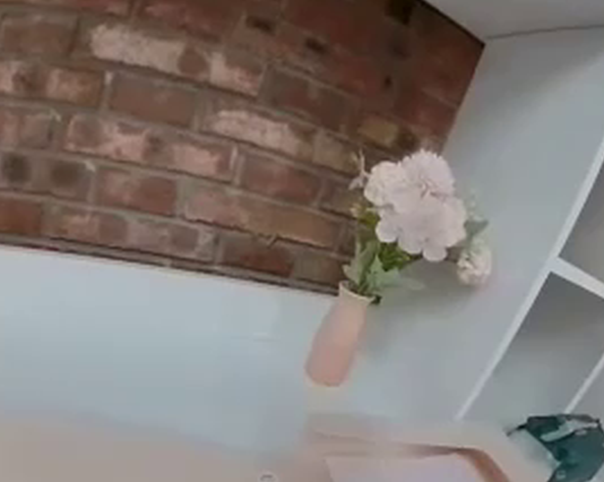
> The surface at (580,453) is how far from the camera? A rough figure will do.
26 cm
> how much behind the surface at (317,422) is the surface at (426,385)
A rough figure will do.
10 cm
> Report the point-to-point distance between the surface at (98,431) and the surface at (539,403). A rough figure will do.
61 cm
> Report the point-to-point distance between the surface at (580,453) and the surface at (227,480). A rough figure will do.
39 cm
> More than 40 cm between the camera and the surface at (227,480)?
no
